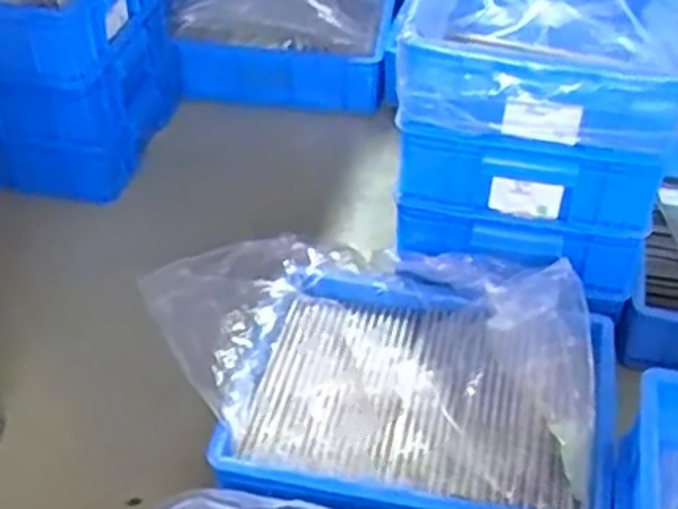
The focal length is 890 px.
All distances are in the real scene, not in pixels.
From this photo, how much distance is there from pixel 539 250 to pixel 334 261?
275mm

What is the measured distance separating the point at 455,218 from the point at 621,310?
0.256 m

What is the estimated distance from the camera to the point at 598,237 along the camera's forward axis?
107.1 cm

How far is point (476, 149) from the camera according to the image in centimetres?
102.5

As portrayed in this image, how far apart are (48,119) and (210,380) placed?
0.626 meters

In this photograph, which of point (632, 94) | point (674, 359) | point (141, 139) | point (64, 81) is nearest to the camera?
point (632, 94)

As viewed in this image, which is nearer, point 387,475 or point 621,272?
point 387,475

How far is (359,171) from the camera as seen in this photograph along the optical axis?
1.512m

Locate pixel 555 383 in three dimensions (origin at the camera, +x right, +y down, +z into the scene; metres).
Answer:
(0.250, 0.149, 1.008)

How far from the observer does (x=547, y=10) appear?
122.5 centimetres

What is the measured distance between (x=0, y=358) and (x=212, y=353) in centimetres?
28.4

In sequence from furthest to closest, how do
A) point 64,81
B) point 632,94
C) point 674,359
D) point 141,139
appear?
1. point 141,139
2. point 64,81
3. point 674,359
4. point 632,94

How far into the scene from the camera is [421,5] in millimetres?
1070

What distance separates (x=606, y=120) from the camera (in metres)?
0.964

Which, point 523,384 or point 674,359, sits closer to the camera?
point 523,384

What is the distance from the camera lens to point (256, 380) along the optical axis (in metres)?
1.009

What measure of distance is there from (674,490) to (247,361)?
48.6 centimetres

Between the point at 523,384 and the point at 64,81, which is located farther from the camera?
the point at 64,81

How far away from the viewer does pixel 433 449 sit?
935 millimetres

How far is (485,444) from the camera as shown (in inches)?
36.83

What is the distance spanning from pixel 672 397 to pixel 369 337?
36.6 centimetres

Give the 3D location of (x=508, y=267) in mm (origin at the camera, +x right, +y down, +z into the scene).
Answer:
(208, 16, 1079)

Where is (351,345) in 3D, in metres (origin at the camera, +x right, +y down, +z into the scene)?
(0.016, 0.109, 1.066)
